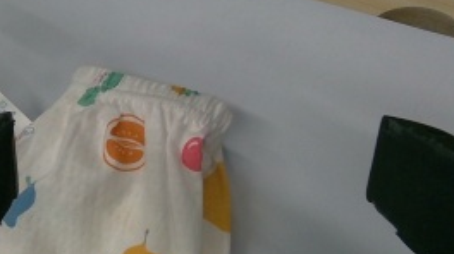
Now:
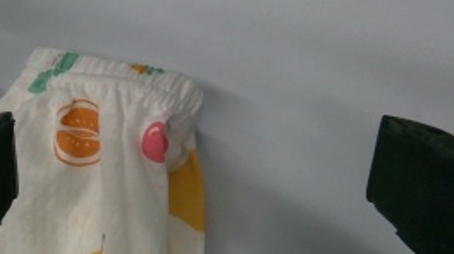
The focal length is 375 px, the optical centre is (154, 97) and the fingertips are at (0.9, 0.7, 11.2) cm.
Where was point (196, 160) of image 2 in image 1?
[224, 171]
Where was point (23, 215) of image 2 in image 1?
[74, 210]
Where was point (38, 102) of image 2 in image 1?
[89, 114]
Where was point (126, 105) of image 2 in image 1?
[169, 121]
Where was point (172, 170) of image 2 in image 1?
[204, 178]
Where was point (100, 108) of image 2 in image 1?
[146, 123]
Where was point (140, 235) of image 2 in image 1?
[179, 232]
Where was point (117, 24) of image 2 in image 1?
[150, 48]
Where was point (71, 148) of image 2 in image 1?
[118, 155]
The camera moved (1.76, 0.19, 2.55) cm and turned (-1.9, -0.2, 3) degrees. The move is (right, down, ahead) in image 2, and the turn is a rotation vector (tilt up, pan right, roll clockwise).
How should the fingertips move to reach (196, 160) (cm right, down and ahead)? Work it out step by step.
Match in image 1: (224, 171)
Lens distortion: small
With the camera's turn undone = (224, 171) rotated by (1.9, 0.2, -3) degrees = (228, 154)
Shift in x = 228 - 196 = 32 px
Pixels from centre = 228 - 154 = 74 px
Depth = (focal length × move right - pixels from centre × move ahead) / shift = (375 × 1.76 - 74 × 2.55) / 32 = (660 - 188.7) / 32 = 471.3 / 32 = 14.7 cm
Right of the camera = (x - centre x) × depth / focal length = (196 - 154) × 14.7 / 375 = 1.6 cm
Down from the camera = (y - centre y) × depth / focal length = (160 - 97) × 14.7 / 375 = 2.5 cm
Offset = (right, down, depth) - fingertips = (1.6, 2.5, 14.7) - (0.9, 0.7, 11.2) = (0.7, 1.8, 3.5) cm
Would the fingertips close on that exact spot? no
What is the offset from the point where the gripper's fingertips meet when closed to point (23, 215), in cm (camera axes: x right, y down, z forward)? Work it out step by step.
Match in image 1: (74, 210)
Lens distortion: small
With the camera's turn undone = (74, 210) rotated by (1.9, 0.2, -3) degrees = (82, 200)
Shift in x = 82 - 23 = 59 px
Pixels from centre = 82 - 154 = -72 px
Depth = (focal length × move right - pixels from centre × move ahead) / shift = (375 × 1.76 - (-72) × 2.55) / 59 = (660 - (-183.6)) / 59 = 843.6 / 59 = 14.3 cm
Right of the camera = (x - centre x) × depth / focal length = (23 - 154) × 14.3 / 375 = -5.0 cm
Down from the camera = (y - centre y) × depth / focal length = (215 - 97) × 14.3 / 375 = 4.5 cm
Offset = (right, down, depth) - fingertips = (-5.0, 4.5, 14.3) - (0.9, 0.7, 11.2) = (-5.9, 3.8, 3.1) cm
Would the fingertips close on that exact spot? no
